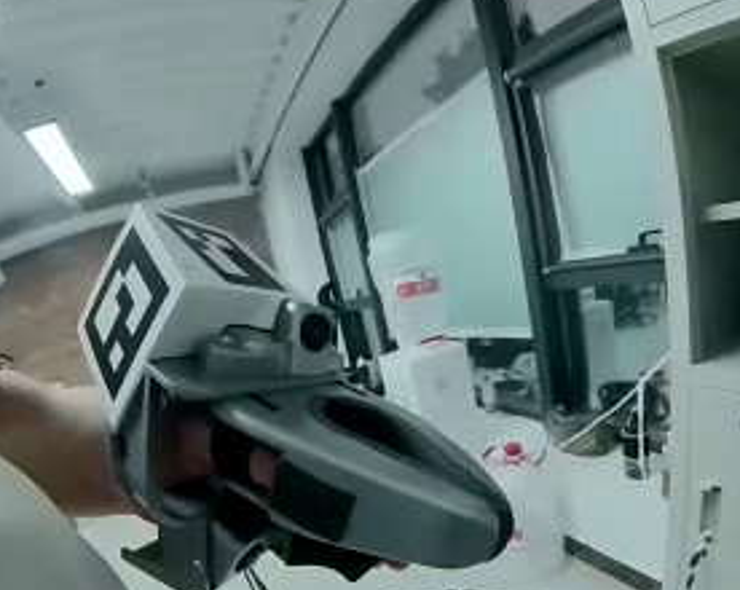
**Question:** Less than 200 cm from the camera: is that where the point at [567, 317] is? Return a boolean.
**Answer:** True

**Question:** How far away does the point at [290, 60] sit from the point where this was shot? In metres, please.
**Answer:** 2.859 m.

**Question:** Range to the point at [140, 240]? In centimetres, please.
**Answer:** 16.0 cm.

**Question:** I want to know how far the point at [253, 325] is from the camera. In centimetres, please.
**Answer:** 17.8 cm.

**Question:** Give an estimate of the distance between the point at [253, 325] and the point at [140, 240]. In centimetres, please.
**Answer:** 5.7 cm.

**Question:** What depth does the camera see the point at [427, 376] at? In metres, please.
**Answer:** 1.565 m.

